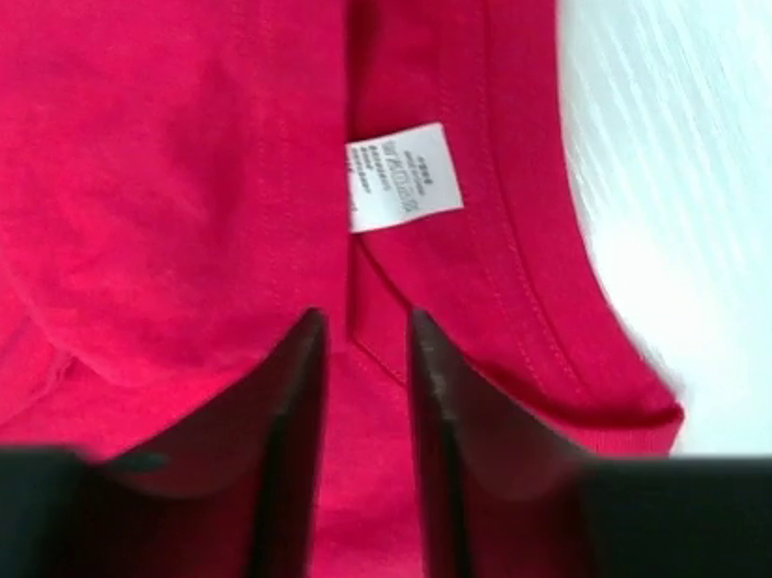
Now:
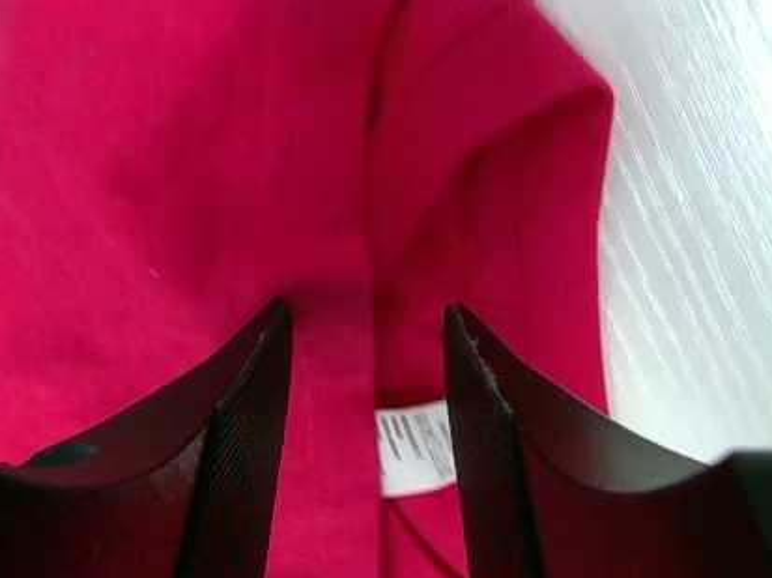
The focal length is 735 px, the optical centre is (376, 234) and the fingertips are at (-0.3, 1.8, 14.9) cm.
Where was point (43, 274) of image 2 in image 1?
out of view
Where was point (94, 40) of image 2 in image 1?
out of view
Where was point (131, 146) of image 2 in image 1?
out of view
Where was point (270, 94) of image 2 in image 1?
out of view
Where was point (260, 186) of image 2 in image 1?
out of view
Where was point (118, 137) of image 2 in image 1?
out of view
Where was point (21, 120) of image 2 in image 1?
out of view
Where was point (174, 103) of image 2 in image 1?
out of view
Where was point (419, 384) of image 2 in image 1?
[391, 112]
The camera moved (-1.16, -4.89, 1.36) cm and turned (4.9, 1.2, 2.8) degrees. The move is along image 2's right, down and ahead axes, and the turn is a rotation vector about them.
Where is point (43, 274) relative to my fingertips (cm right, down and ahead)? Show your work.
Same point in image 1: out of view, so can't triangulate
Depth ~ 16.1 cm
Right of the camera = (x - centre x) * depth / focal length = (43 - 376) * 16.1 / 735 = -7.3 cm
Down from the camera = (y - centre y) * depth / focal length = (274 - 234) * 16.1 / 735 = 0.9 cm
From the fingertips = (right, down, depth) - fingertips = (-7.3, 0.9, 16.1) - (-0.3, 1.8, 14.9) = (-7.0, -0.9, 1.2) cm
Between the fingers? no
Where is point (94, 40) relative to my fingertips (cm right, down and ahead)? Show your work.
Same point in image 1: out of view, so can't triangulate
Depth ~ 14.7 cm
Right of the camera = (x - centre x) * depth / focal length = (94 - 376) * 14.7 / 735 = -5.6 cm
Down from the camera = (y - centre y) * depth / focal length = (40 - 234) * 14.7 / 735 = -3.9 cm
From the fingertips = (right, down, depth) - fingertips = (-5.6, -3.9, 14.7) - (-0.3, 1.8, 14.9) = (-5.3, -5.7, -0.2) cm
Between the fingers? no
